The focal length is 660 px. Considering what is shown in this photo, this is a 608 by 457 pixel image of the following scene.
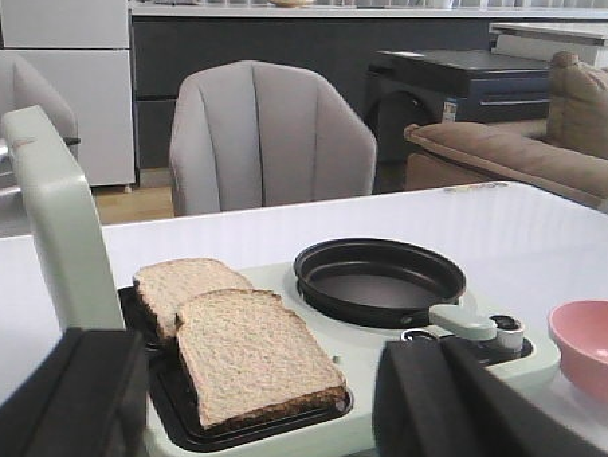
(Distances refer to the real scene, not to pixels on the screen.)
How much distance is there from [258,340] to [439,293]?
21.8 cm

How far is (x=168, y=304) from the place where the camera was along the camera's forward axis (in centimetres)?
57.2

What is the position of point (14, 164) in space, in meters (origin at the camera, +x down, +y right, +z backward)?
(-0.040, -0.182, -0.405)

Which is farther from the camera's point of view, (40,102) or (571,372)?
(40,102)

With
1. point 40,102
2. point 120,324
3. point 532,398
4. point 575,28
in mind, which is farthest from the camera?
point 575,28

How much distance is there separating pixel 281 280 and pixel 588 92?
4.961 ft

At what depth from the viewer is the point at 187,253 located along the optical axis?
0.85 metres

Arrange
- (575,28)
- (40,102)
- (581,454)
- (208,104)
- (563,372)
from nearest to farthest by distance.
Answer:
(581,454)
(563,372)
(208,104)
(40,102)
(575,28)

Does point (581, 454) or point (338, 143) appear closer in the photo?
point (581, 454)

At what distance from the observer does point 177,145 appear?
4.456ft

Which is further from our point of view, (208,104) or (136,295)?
(208,104)

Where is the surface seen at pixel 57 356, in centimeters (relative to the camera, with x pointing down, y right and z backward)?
(2.0, -3.8, -10.0)

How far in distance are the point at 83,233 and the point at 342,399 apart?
23.8 cm

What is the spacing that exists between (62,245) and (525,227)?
823mm

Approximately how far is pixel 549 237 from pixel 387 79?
1.59m

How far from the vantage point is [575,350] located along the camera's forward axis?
1.864ft

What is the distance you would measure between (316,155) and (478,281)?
756mm

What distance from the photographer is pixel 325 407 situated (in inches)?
18.62

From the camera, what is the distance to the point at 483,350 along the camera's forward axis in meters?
0.56

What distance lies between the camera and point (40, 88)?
5.352ft

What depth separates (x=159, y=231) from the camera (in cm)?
91.6

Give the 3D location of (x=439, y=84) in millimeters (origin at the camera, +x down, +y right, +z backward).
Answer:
(-482, 451, -2234)

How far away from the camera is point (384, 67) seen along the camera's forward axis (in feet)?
8.18
